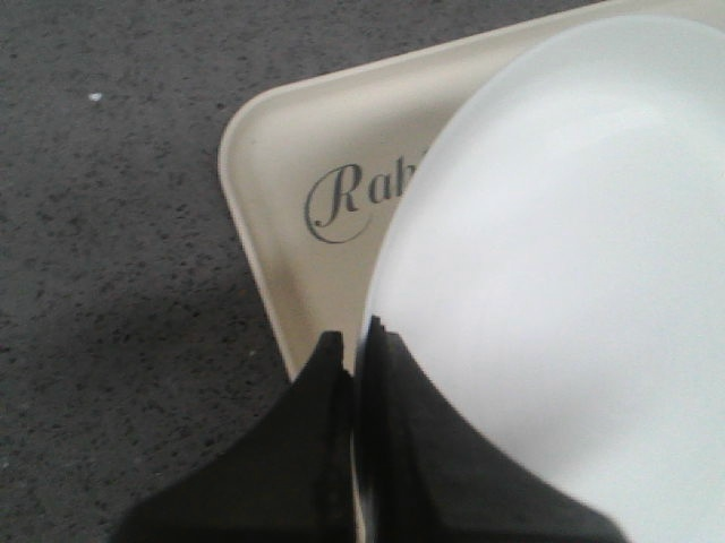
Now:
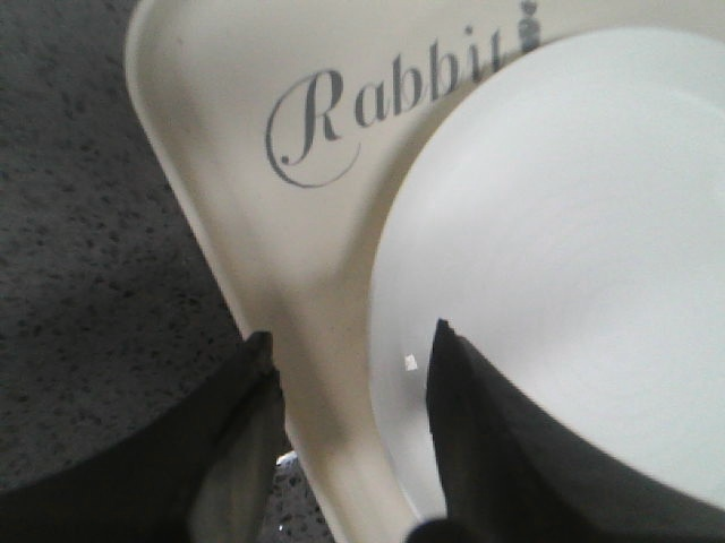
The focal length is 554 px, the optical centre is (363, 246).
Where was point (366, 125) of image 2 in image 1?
[377, 202]
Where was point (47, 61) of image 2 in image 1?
[159, 150]
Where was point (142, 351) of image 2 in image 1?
[201, 358]
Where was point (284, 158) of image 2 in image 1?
[317, 222]
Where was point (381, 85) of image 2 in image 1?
[388, 175]
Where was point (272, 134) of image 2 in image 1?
[310, 205]
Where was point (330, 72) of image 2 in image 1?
[353, 166]
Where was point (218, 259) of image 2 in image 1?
[265, 290]
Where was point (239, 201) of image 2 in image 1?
[282, 252]
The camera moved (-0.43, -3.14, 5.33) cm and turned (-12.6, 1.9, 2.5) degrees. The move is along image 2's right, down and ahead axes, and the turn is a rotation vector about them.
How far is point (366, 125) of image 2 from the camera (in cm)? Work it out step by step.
In image 1: (377, 202)
Lens distortion: small
Corrected for the turn = (377, 202) rotated by (12.6, -1.9, -2.5) degrees = (354, 75)
Shift in y = 75 − 125 = -50 px
Pixels from centre = 75 − 246 = -171 px
Depth = (focal length × move down − pixels from centre × move ahead) ÷ shift = (554 × (-3.14) − (-171) × 5.33) ÷ (-50) = (-1739.56 − (-911.43)) ÷ (-50) = -828.13 ÷ (-50) = 16.6 cm
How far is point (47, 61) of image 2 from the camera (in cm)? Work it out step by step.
In image 1: (159, 150)
Lens distortion: small
Corrected for the turn = (159, 150) rotated by (12.6, -1.9, -2.5) degrees = (117, 26)
Shift in x = 117 − 47 = 70 px
Pixels from centre = 117 − 363 = -246 px
Depth = (focal length × move right − pixels from centre × move ahead) ÷ shift = (554 × (-0.43) − (-246) × 5.33) ÷ 70 = (-238.22 − (-1311.18)) ÷ 70 = 1072.96 ÷ 70 = 15.3 cm
